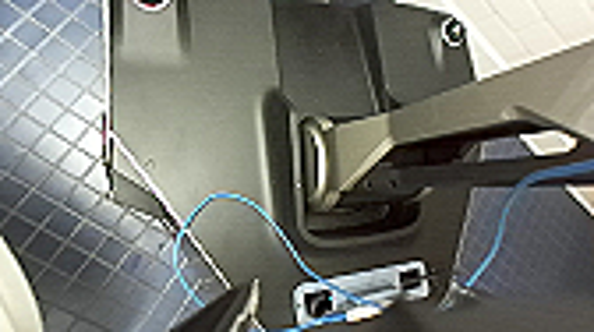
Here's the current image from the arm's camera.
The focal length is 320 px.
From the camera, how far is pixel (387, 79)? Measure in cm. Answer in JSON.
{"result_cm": 54.0}
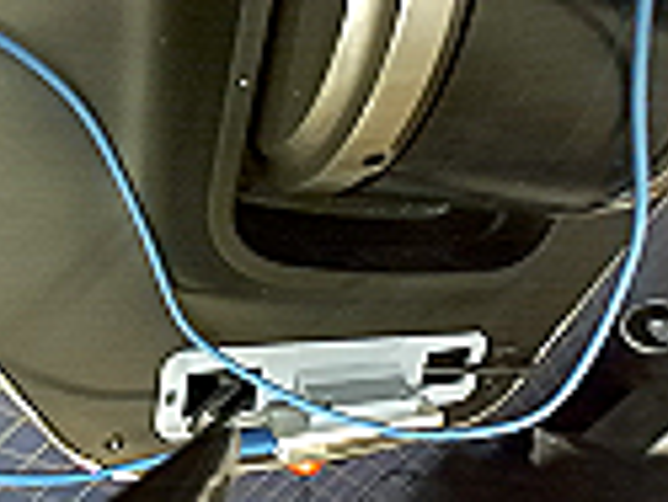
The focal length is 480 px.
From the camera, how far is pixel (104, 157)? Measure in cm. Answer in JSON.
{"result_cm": 18.7}
